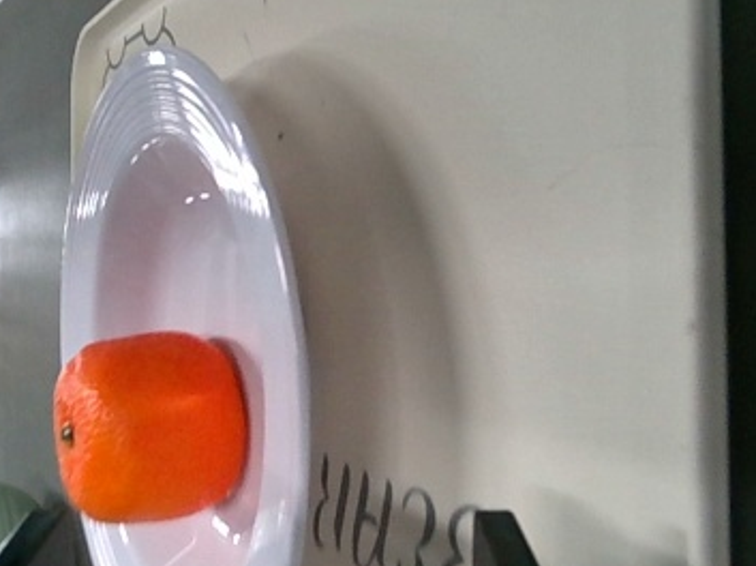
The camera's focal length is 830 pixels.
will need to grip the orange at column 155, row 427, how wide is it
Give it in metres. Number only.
0.065
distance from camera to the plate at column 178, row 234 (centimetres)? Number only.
33.2
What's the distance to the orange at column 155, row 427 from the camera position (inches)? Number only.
10.5
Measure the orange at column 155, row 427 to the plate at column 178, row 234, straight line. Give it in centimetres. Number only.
9.1
